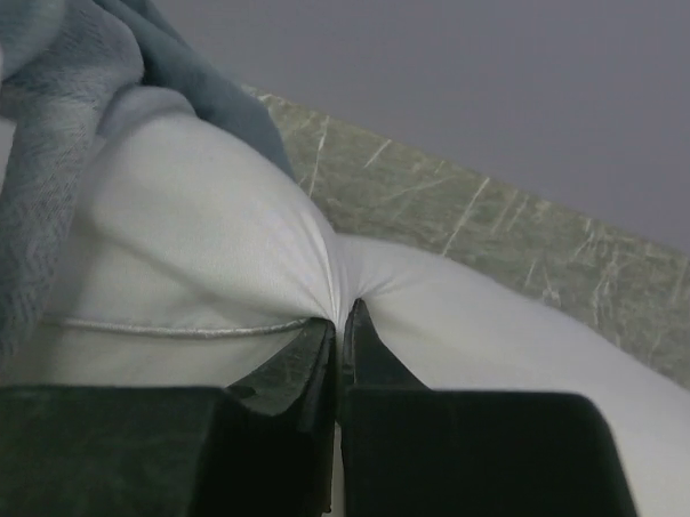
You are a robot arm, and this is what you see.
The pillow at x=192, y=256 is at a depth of 15.5 cm.
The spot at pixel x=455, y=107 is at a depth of 54.1 cm.
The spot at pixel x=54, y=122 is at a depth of 13.5 cm.
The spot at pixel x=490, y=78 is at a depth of 48.8 cm.
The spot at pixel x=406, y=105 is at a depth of 56.4 cm.
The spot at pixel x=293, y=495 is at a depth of 6.3 cm.
